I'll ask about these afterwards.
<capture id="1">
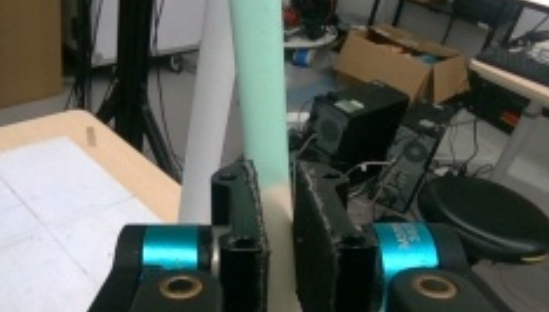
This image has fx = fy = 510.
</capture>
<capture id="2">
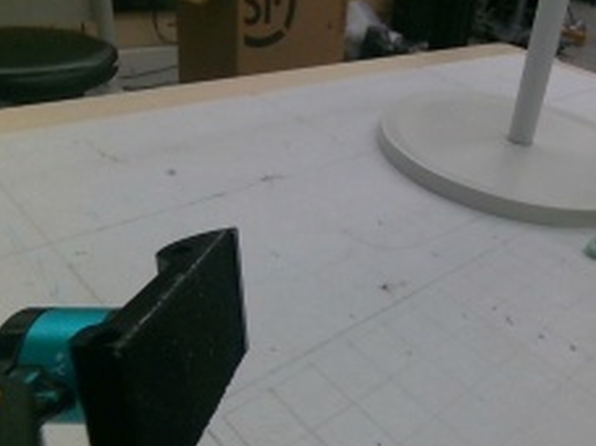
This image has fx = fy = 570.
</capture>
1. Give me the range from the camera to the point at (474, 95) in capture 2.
approx. 0.49 meters
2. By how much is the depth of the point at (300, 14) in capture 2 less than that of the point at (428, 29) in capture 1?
1.66 meters
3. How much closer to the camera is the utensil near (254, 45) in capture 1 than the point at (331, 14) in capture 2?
1.65 meters
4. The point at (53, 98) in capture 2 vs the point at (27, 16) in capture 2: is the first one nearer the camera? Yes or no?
yes
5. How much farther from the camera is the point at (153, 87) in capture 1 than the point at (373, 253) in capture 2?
2.39 meters
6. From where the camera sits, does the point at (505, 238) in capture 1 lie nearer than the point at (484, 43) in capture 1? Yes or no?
yes
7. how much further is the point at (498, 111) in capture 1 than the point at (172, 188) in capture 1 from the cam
approx. 2.24 meters
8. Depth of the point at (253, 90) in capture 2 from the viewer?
approx. 0.50 meters
